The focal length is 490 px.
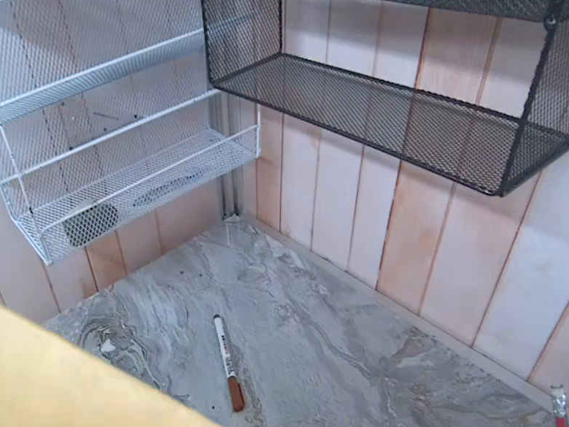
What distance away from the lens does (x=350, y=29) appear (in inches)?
23.97

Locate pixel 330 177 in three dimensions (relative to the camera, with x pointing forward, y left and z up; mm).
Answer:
(723, -56, 42)

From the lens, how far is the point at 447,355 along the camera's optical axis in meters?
0.592

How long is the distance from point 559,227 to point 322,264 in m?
0.288

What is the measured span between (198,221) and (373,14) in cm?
37.8

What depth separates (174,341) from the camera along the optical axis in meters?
0.604

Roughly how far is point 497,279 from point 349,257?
0.666ft

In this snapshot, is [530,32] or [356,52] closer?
[530,32]

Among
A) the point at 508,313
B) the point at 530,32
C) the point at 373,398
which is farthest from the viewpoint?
the point at 508,313

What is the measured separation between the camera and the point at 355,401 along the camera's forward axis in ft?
1.759

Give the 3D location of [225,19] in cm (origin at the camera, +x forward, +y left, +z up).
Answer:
(57.8, 7.1, 19.7)

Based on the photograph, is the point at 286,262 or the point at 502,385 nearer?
the point at 502,385

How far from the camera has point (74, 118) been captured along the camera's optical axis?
1.856 feet

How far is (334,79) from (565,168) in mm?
231

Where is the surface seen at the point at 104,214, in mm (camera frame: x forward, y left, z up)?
(574, 221, -1)

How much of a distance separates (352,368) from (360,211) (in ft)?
0.696

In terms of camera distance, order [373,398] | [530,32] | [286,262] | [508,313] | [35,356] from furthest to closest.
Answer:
[286,262]
[508,313]
[373,398]
[530,32]
[35,356]

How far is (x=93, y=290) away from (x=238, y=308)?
0.233 metres

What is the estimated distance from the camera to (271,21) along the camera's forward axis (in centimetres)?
63.0

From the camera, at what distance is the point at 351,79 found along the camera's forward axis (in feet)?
1.855

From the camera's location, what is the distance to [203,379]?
556 millimetres

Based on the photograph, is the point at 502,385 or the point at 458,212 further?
the point at 458,212

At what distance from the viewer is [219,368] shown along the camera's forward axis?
56.7 cm
